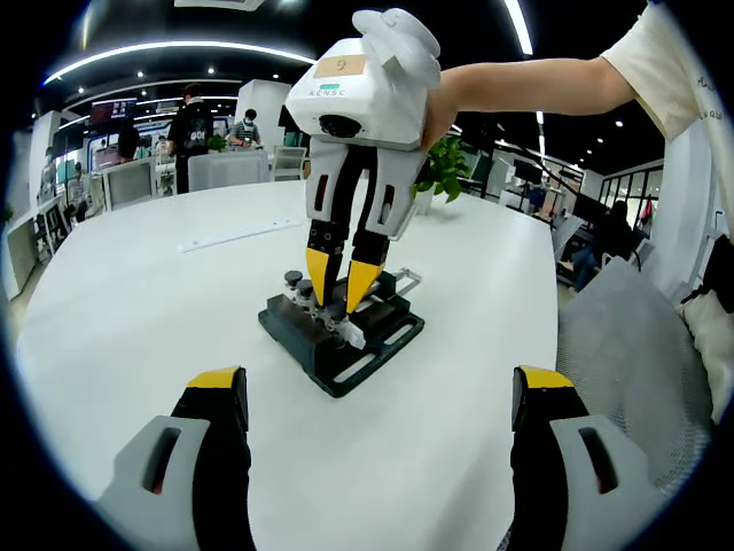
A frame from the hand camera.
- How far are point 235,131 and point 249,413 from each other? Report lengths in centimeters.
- About 402.5 centimeters.
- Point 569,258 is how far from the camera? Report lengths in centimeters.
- About 222.8 centimeters.
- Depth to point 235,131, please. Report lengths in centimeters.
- About 284.5 centimeters.
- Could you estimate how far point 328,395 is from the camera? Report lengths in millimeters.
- About 185 millimeters.
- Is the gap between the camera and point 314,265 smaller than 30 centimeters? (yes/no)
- Yes.
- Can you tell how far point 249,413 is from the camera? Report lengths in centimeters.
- About 14.9 centimeters.
